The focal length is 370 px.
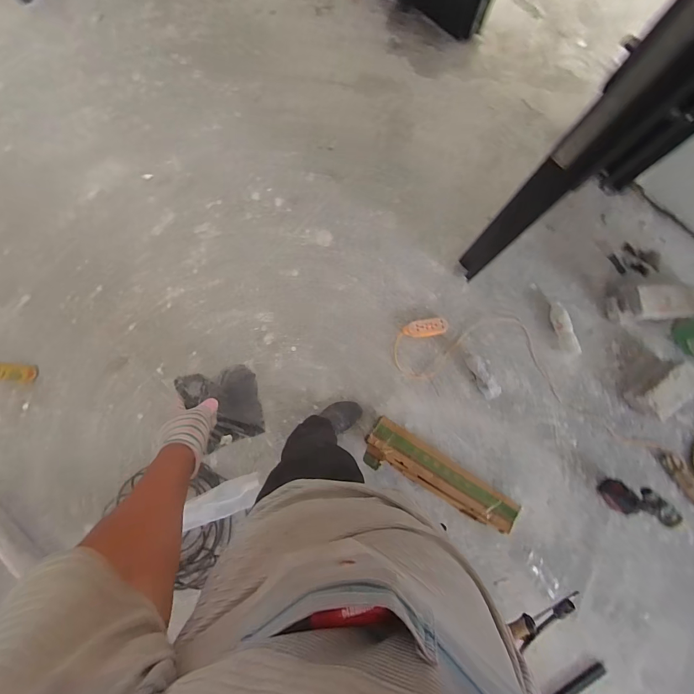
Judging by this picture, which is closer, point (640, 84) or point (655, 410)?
point (640, 84)

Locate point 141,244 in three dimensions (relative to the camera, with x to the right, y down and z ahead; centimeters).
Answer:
(-84.6, -42.1, 151.7)

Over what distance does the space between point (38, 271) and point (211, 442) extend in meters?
1.412

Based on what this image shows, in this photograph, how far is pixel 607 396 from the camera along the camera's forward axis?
4.878 ft

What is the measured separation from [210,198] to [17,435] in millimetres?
1178

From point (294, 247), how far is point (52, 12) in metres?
1.574

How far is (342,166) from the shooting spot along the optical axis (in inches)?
60.57

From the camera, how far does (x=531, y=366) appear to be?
148.2 cm

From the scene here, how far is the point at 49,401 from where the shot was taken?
1.408 meters

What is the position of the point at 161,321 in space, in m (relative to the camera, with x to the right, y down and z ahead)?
(-0.737, -0.102, 1.463)

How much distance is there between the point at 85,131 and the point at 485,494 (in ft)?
7.115

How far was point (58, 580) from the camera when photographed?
0.229m

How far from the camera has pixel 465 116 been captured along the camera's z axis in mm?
1587

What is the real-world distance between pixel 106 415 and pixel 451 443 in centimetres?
133.6

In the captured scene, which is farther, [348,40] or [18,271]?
[348,40]

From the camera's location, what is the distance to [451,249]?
59.65 inches

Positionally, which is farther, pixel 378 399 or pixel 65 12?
pixel 65 12

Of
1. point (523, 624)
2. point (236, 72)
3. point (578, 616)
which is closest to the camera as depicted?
point (523, 624)

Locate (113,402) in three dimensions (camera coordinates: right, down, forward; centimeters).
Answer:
(-90.3, 21.5, 142.6)

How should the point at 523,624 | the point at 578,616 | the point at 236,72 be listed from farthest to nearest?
the point at 236,72 > the point at 578,616 > the point at 523,624

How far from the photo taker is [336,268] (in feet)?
5.013

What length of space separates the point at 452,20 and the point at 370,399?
5.488ft

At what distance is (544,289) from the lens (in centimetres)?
149.8
